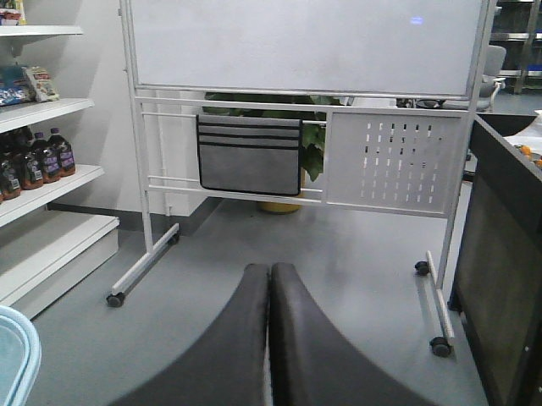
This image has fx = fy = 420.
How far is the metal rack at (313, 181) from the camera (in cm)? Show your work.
Real size ≈ 120.2 cm
Opposite edges: (137, 155), (456, 203)
Size in the image = sqrt((456 - 137)^2 + (203 - 155)^2) = 323 px
Depth = focal length * real size / size in the image = 420 * 120.2 / 323 = 156.3 cm
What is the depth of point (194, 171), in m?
2.130
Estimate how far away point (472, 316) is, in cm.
136.6
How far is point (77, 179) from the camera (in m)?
1.763
